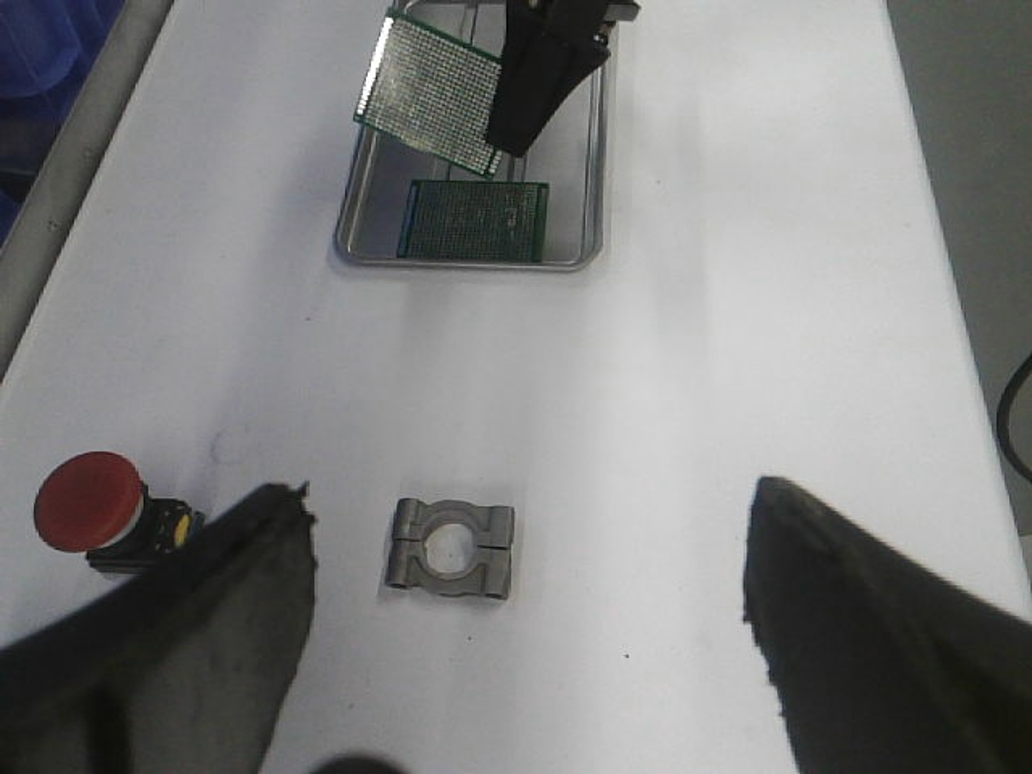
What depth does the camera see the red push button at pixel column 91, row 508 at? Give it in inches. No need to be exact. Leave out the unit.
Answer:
11
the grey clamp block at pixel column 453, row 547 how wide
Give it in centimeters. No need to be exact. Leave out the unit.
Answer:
5
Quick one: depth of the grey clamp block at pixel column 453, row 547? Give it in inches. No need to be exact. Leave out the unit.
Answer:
13
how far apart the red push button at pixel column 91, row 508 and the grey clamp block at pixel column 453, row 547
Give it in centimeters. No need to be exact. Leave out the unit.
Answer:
14
